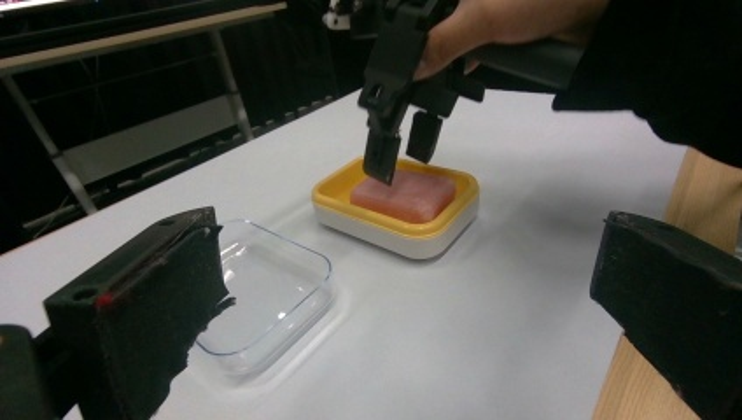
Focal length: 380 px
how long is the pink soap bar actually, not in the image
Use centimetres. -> 8 centimeters
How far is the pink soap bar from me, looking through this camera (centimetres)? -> 30 centimeters
